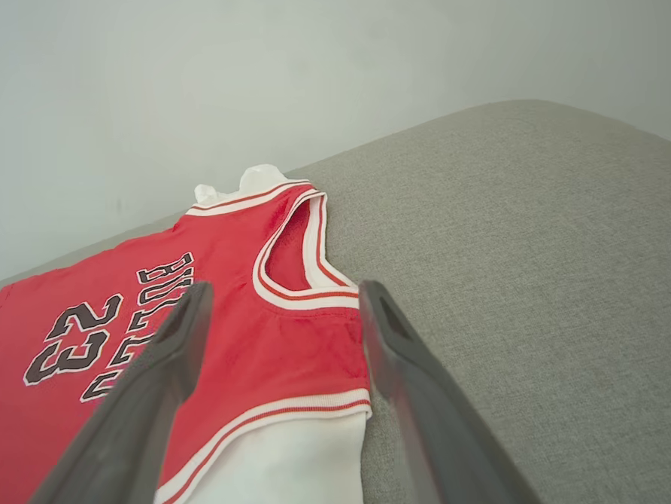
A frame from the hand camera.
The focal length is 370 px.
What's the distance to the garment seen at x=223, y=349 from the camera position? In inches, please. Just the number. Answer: 9.4
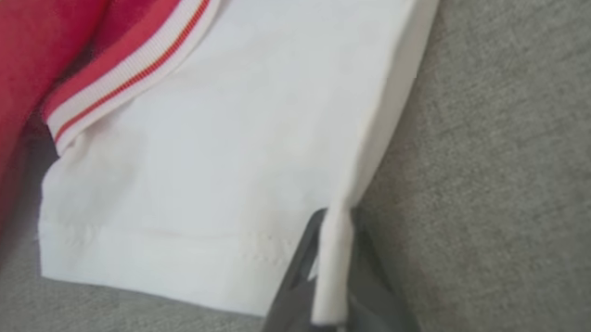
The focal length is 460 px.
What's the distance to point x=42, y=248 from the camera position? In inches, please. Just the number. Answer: 6.0
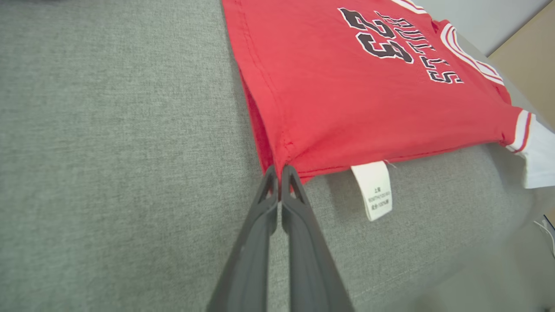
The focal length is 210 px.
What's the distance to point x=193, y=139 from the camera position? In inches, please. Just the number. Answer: 4.6
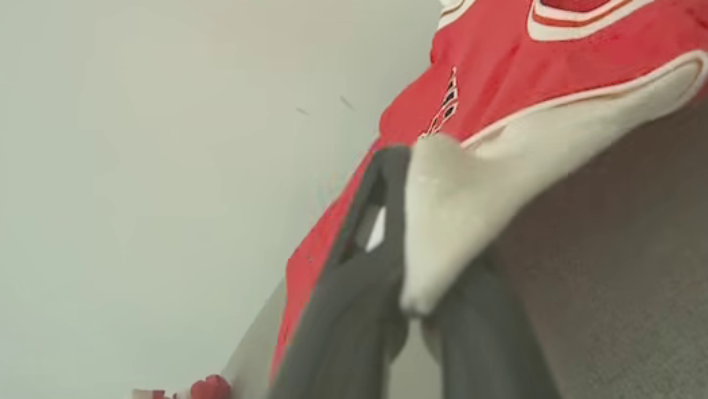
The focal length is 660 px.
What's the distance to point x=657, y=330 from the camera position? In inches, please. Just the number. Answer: 7.9
